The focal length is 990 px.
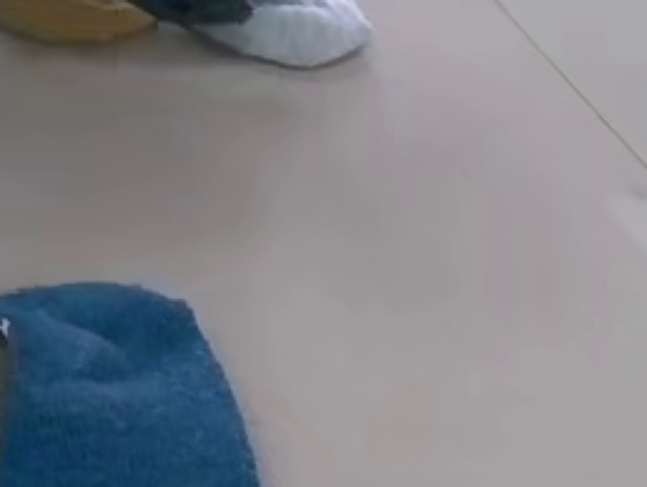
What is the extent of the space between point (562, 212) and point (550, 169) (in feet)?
0.078

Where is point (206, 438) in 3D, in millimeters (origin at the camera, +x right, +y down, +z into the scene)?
(-24, 40, 201)

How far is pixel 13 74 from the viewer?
30.3 centimetres

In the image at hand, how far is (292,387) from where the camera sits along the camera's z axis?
24.3cm

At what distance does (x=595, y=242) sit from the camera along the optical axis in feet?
1.079

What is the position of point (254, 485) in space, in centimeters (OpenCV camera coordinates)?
(-1.4, 4.9, 19.9)

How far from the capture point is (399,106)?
0.355 metres

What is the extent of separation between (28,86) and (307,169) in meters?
0.090

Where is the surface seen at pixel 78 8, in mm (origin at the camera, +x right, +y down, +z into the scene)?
(-75, -72, 301)

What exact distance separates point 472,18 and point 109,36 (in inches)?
6.67

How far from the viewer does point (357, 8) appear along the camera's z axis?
37.0 cm

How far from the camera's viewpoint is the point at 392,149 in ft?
1.096

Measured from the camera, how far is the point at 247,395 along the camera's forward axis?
0.238 meters

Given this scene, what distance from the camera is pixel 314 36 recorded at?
343mm

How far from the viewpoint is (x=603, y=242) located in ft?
1.083
